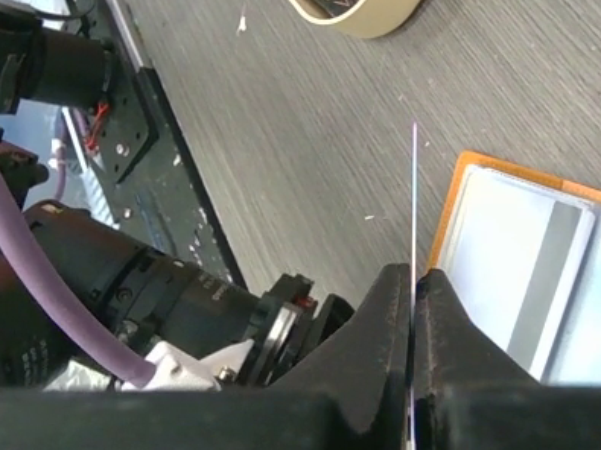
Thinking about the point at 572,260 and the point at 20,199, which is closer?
the point at 572,260

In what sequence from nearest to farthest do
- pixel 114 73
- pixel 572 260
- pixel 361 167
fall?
pixel 572 260 → pixel 361 167 → pixel 114 73

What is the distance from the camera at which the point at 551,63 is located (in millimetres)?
300

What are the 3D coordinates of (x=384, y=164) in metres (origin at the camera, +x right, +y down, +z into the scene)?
(0.049, -0.035, 0.379)

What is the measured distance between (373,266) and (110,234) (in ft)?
0.49

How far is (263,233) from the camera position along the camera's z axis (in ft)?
1.50

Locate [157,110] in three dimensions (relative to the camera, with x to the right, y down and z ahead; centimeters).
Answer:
(-11.2, -9.3, 55.8)

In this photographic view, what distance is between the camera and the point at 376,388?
80mm

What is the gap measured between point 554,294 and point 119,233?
19.0 cm

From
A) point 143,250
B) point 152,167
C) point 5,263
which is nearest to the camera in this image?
point 5,263

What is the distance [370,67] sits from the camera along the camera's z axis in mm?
389

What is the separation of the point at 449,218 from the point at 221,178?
0.21 metres

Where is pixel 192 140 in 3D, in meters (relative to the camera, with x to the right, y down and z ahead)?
(-0.079, -0.065, 0.525)

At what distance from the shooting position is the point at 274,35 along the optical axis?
45.8 centimetres

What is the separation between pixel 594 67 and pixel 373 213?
150 millimetres

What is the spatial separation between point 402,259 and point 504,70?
117mm

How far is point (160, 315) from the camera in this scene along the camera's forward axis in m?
0.28

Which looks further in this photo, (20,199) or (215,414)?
(20,199)

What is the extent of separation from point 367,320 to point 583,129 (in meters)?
0.22

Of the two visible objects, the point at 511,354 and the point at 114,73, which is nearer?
the point at 511,354

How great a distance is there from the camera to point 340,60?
0.41m

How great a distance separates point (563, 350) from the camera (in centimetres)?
27.6

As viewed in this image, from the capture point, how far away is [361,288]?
387 mm
